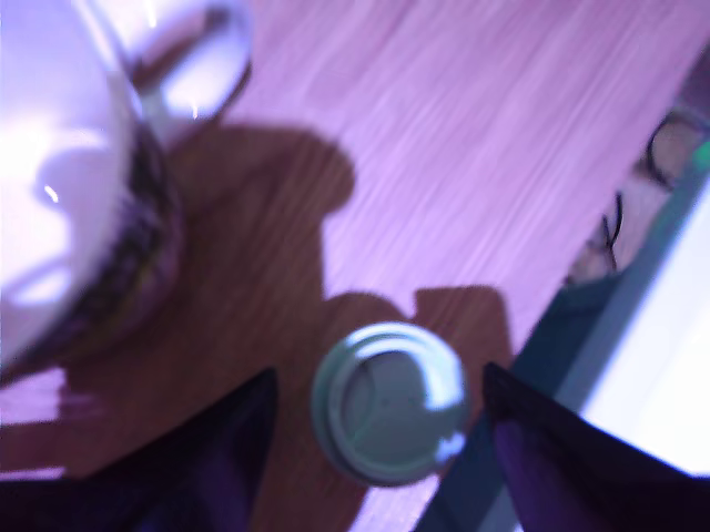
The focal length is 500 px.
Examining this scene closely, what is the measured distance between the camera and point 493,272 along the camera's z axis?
0.526 ft

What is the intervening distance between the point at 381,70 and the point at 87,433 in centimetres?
13.9

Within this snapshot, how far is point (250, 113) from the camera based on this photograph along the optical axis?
0.155m

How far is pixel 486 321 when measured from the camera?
0.158 m

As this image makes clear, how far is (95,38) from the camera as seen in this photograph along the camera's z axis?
2.93 inches

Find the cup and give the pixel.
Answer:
(79, 177)

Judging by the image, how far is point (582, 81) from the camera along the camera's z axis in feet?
0.565

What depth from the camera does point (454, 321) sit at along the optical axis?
157 millimetres

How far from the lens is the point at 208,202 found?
0.491 ft

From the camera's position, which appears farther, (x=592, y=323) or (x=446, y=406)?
(x=592, y=323)

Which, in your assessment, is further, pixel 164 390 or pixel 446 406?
pixel 164 390

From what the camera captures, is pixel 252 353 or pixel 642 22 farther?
pixel 642 22

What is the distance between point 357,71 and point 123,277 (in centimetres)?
10.9

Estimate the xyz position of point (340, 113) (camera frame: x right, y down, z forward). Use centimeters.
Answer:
(-0.6, -5.0, 15.9)

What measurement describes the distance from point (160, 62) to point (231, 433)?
11.3 centimetres

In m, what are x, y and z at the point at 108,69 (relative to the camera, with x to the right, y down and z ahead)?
(-0.036, -0.029, 0.073)

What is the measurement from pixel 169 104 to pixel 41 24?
6.3cm

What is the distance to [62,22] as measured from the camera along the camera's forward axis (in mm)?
81
